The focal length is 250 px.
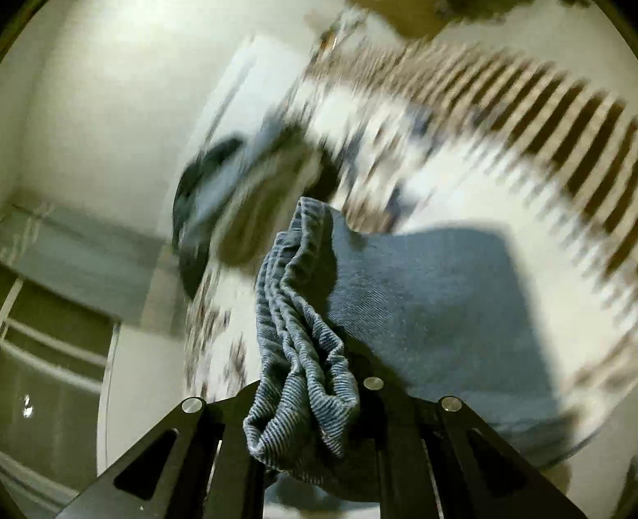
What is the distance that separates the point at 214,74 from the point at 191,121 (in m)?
0.435

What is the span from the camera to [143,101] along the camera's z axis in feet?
4.505

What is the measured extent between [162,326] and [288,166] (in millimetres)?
1846

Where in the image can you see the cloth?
(437, 301)

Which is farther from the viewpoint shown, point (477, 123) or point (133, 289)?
point (133, 289)

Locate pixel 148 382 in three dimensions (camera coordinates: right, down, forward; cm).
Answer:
(-126.5, 88.6, 136.5)

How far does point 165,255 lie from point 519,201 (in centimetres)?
261.6

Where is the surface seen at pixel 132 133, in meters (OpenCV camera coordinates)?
(-1.593, -1.100, 1.505)

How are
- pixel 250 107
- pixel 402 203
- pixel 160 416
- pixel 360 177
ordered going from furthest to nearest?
1. pixel 250 107
2. pixel 160 416
3. pixel 360 177
4. pixel 402 203

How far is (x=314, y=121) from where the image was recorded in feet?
2.307

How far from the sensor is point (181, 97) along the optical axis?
1.464m

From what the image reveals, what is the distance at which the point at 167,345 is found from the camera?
1692 millimetres

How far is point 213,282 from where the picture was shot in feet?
3.492

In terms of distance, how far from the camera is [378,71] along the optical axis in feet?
1.614

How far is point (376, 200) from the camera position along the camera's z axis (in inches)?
14.45

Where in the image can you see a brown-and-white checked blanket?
(528, 124)

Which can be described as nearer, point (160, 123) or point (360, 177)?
point (360, 177)

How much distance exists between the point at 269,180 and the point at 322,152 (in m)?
0.152

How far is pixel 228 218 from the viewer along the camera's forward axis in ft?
1.453
